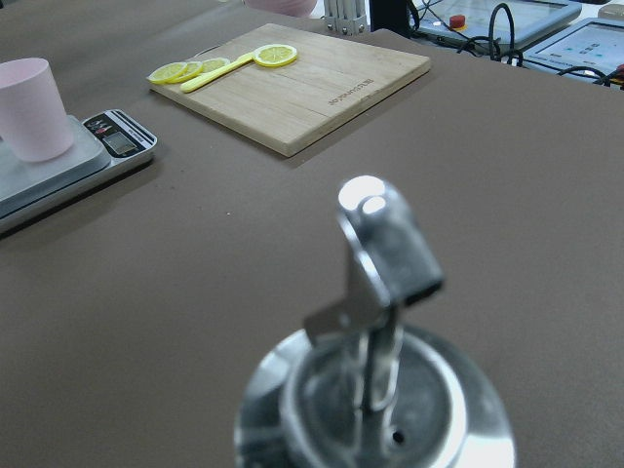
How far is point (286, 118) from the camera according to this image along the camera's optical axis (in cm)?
49.7

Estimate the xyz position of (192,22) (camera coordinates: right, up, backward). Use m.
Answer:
(-0.238, 0.414, -0.888)

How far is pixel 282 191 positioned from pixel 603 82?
417mm

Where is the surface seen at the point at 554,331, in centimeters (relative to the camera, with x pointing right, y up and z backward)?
(14.8, -6.0, -27.6)

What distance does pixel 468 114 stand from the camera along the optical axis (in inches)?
18.79

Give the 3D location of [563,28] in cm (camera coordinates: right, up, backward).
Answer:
(45.5, 37.1, -81.8)

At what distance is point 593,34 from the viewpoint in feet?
2.44

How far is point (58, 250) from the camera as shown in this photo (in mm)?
411

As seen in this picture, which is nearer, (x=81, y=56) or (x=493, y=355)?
(x=493, y=355)

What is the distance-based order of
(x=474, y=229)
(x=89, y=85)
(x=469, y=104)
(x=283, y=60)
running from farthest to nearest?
(x=89, y=85) > (x=283, y=60) > (x=469, y=104) > (x=474, y=229)

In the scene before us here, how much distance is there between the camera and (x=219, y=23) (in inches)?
33.67

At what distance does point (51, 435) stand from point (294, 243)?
209 millimetres

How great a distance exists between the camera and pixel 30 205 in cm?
43.4

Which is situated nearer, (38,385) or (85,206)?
(38,385)

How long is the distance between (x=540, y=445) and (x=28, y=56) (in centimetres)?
105.9

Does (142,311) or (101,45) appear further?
(101,45)

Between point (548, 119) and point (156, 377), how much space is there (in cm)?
42.4

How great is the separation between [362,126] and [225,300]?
0.26m

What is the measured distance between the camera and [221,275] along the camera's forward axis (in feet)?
1.16

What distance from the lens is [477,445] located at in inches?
6.43

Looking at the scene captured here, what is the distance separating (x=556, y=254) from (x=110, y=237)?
370mm

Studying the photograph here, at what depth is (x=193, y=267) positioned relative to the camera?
0.37 metres

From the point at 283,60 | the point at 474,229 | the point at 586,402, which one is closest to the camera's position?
the point at 586,402
